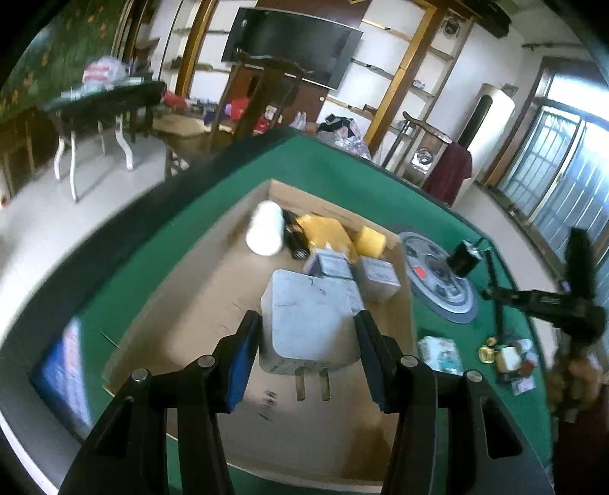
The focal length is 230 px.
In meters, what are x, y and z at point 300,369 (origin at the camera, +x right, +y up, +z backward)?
(-0.003, -0.053, -0.103)

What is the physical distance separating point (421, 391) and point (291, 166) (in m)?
0.450

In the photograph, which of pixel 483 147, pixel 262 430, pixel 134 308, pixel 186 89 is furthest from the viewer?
pixel 186 89

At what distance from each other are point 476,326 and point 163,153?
7.304 ft

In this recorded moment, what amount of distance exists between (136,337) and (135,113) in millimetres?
2550

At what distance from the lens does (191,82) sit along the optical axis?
1.745m

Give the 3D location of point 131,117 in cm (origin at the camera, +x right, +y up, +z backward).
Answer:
(-171.9, 139.5, -150.7)

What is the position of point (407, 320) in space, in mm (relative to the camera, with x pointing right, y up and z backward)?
(103, -62, -218)

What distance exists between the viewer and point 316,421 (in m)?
0.144

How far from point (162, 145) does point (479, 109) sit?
9.047 ft

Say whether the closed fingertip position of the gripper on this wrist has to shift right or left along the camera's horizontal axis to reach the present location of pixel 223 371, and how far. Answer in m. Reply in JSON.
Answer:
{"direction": "left", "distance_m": 0.028}

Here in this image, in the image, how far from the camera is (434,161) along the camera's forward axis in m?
1.121

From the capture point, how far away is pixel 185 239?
0.739 feet

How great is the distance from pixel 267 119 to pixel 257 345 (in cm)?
230.7

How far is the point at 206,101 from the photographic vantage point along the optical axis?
1872 millimetres

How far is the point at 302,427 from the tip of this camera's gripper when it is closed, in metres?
0.087

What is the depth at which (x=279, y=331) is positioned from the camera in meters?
0.099

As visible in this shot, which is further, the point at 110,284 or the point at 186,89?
the point at 186,89

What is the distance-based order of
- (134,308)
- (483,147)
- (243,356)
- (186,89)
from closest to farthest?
(243,356)
(134,308)
(483,147)
(186,89)

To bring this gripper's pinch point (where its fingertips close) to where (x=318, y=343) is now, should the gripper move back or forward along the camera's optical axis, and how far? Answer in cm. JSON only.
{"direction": "back", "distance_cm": 3.1}

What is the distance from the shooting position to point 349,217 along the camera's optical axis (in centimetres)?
30.5

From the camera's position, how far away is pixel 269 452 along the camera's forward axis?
0.117 metres

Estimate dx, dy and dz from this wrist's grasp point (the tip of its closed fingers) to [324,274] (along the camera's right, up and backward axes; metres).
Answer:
(0.017, 0.021, -0.072)

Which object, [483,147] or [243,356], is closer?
[243,356]

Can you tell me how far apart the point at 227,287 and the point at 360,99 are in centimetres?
217.0

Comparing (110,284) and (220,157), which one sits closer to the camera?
(110,284)

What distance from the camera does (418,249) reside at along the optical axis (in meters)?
0.389
